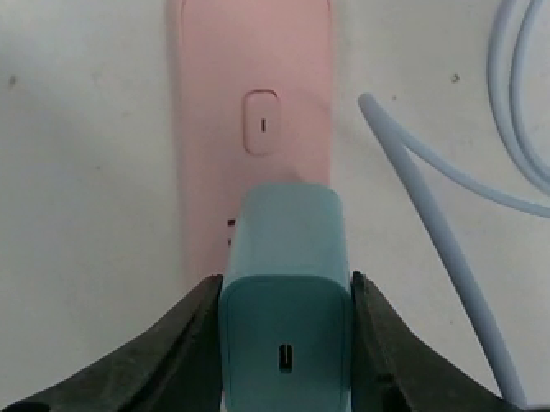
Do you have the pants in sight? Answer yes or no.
no
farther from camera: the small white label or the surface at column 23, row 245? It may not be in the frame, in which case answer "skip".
skip
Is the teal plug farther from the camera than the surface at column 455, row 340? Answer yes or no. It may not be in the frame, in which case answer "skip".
no
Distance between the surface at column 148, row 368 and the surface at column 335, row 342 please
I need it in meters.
approximately 0.029 m
